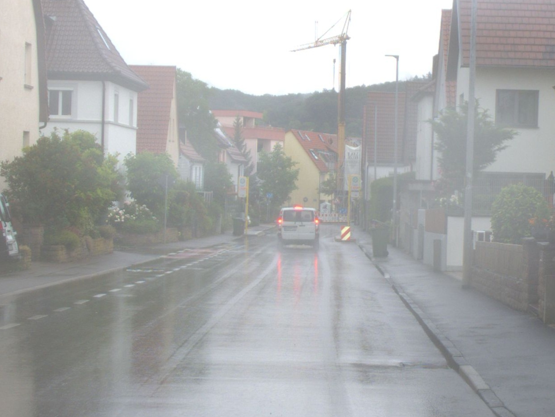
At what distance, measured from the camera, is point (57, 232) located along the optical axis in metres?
42.8

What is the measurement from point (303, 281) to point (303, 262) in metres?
0.84

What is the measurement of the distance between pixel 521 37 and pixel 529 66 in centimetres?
114

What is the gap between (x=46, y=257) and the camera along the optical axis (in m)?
38.2

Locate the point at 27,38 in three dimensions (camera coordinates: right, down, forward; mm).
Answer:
(-7580, -5094, 46720)

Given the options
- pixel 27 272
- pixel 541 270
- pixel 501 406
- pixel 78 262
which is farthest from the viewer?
pixel 78 262

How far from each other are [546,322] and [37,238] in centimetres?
2450

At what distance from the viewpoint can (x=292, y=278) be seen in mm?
67329

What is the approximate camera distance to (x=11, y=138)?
1777 inches

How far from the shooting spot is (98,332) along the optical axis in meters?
43.7

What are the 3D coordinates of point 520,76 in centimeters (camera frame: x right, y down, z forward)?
(869, -466, 5521)

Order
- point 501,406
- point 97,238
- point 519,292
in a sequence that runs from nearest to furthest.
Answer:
point 501,406 < point 519,292 < point 97,238

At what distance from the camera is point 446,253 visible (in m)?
42.8

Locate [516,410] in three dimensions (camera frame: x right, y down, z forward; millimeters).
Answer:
(1826, 1536, 11798)

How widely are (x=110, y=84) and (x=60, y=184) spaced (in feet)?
75.8

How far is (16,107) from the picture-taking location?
45401 millimetres

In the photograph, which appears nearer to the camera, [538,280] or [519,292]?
[538,280]

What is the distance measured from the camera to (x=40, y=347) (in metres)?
43.1

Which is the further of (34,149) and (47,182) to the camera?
(34,149)

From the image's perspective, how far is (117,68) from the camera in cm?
6539

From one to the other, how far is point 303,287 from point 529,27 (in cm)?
1717

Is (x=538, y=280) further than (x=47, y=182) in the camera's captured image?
No

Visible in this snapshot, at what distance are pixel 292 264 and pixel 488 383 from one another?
53988 millimetres
